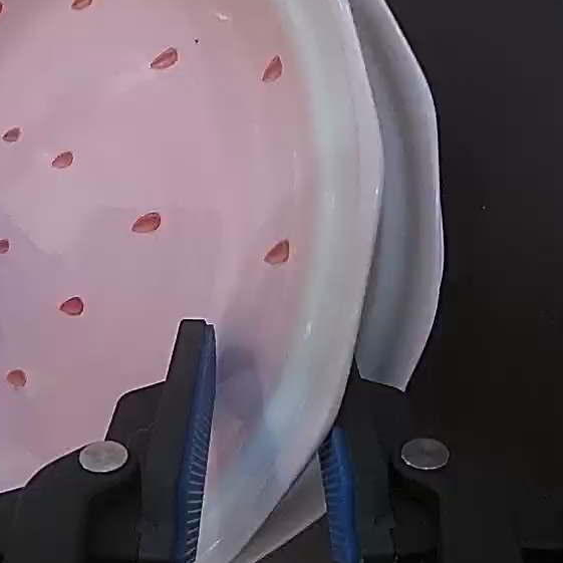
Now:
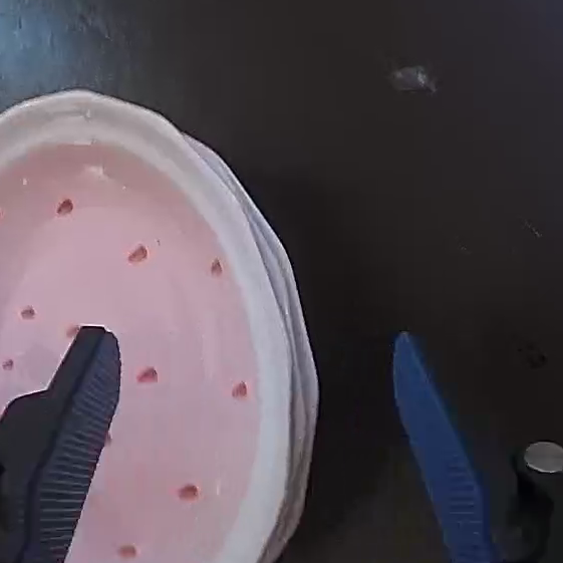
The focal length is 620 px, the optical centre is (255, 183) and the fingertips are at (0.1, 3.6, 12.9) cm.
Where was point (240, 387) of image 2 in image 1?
[280, 247]
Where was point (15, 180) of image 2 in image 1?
out of view
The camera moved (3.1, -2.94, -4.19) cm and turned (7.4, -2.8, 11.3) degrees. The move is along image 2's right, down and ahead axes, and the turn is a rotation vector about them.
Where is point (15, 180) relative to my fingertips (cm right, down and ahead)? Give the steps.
Match in image 1: out of view, so can't triangulate
Estimated depth ≈ 22.2 cm
Right of the camera ≈ -9.1 cm
Down from the camera ≈ -0.1 cm
From the fingertips = (right, down, depth) − fingertips = (-9.1, -0.1, 22.2) − (0.1, 3.6, 12.9) = (-9.2, -3.7, 9.3) cm
Would the fingertips close on that exact spot? no
